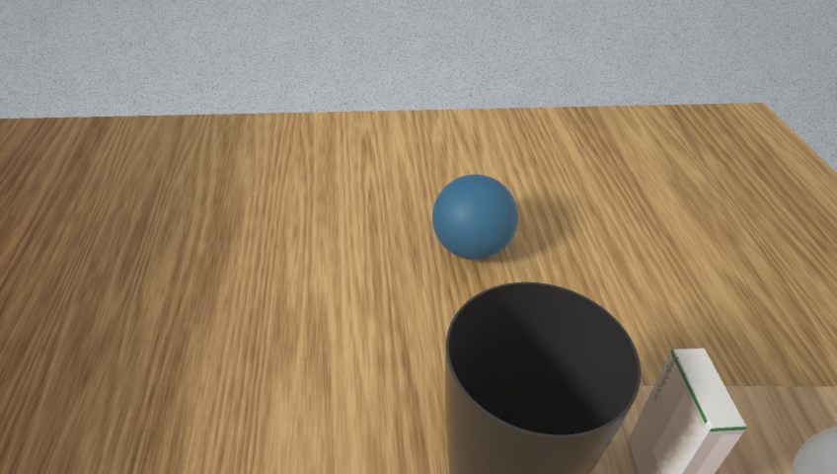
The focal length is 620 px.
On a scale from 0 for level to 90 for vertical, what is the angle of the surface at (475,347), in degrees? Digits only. 86
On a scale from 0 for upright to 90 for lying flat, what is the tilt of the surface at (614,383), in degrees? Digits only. 4
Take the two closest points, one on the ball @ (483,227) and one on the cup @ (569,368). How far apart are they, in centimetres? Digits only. 11
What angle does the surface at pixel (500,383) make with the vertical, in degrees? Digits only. 6
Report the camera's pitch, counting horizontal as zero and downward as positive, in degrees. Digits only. 41
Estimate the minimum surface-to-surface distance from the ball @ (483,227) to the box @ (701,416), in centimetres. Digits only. 13
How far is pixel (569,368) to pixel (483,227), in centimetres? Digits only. 12
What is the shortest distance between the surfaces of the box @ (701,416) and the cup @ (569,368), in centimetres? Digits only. 3
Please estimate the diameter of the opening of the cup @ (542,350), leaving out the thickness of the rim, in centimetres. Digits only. 7
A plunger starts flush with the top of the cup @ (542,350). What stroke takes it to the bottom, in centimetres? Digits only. 9
